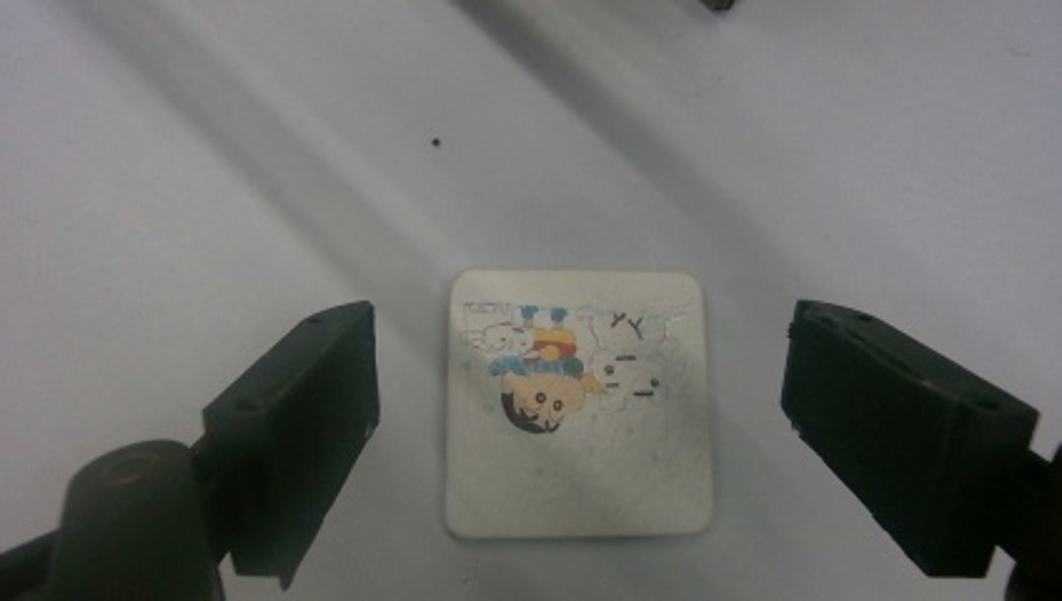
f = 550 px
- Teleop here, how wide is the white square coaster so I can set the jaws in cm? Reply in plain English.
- The width of the white square coaster is 5.8 cm.
